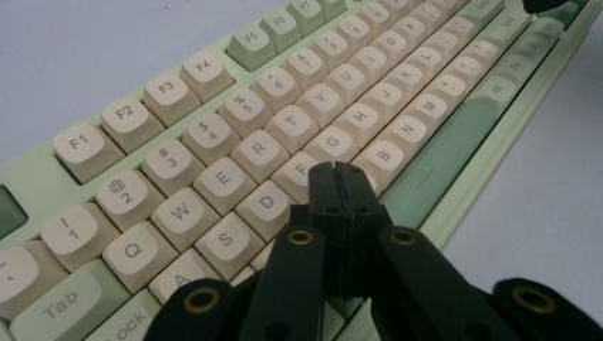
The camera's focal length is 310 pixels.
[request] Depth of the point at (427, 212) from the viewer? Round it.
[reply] 5 inches.
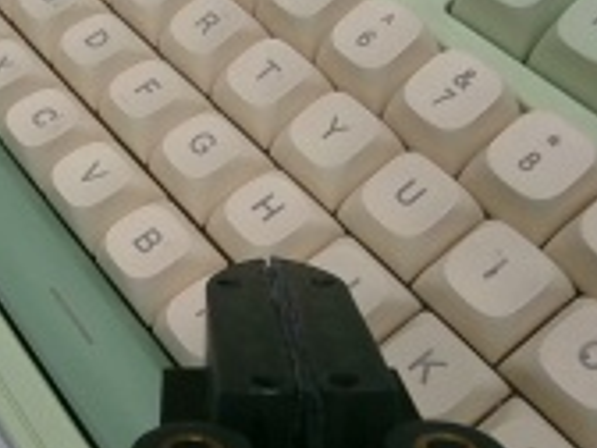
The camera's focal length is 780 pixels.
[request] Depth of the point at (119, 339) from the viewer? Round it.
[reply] 5 inches.
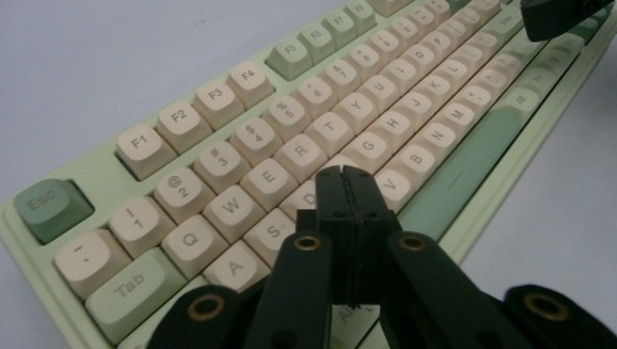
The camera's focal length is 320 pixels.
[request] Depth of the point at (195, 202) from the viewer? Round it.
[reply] 5 inches.
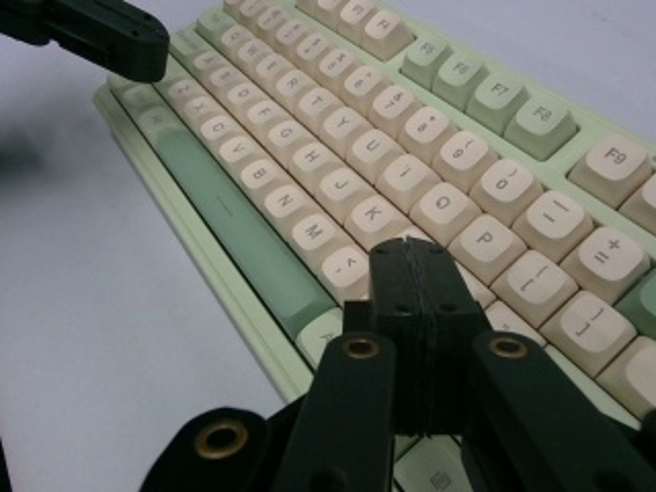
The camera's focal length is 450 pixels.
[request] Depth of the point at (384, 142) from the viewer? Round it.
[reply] 6 inches.
